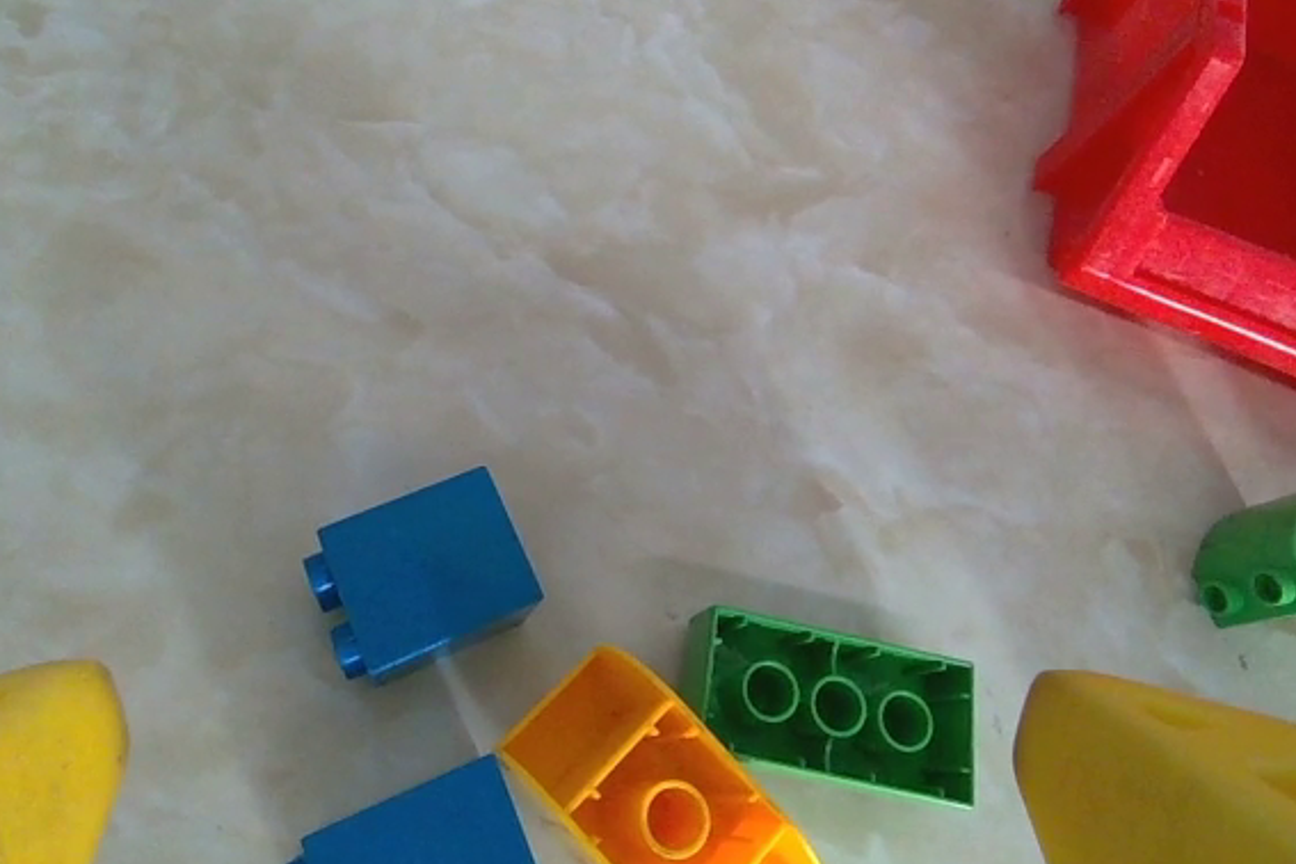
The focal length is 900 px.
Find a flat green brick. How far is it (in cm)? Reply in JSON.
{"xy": [828, 700], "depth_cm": 20.6}
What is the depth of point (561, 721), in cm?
18.3
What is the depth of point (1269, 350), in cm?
25.2
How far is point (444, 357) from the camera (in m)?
0.240
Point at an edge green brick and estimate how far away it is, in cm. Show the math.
Pixel: (1260, 554)
Opposite edges: (1245, 509), (1265, 619)
Apparent size = √((1265 - 1245)² + (619 - 509)²) = 112 px
Physical size ≈ 3.1 cm
Depth = focal length · physical size / apparent size = 900 · 3.1 / 112 = 24.9 cm
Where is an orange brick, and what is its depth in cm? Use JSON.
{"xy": [659, 814], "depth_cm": 16.9}
